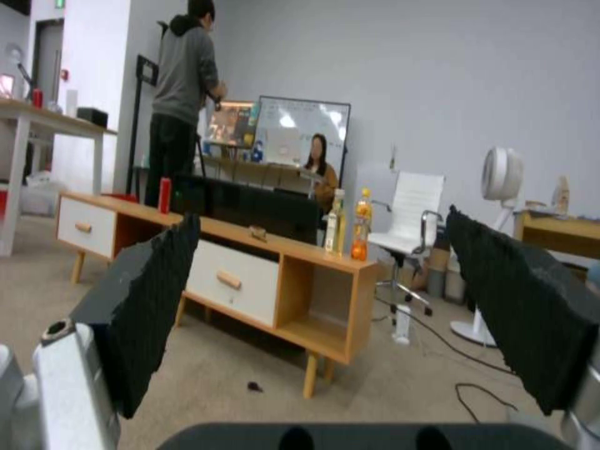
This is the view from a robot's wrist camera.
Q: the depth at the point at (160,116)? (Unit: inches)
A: around 86.6 in
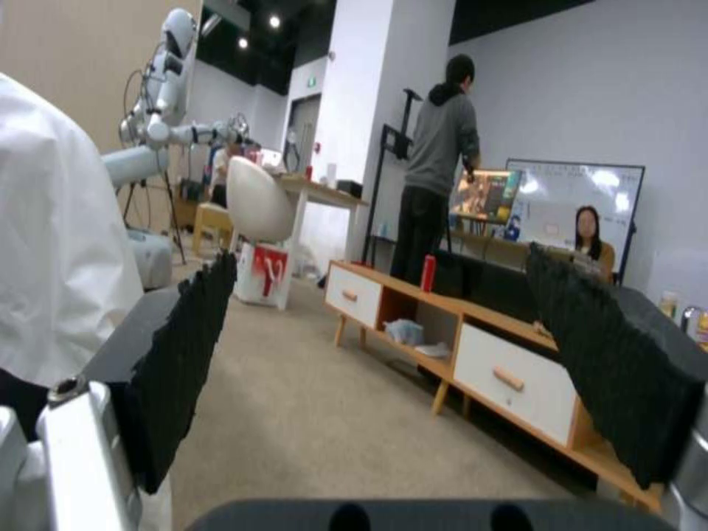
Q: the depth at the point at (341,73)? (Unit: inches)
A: around 178.0 in
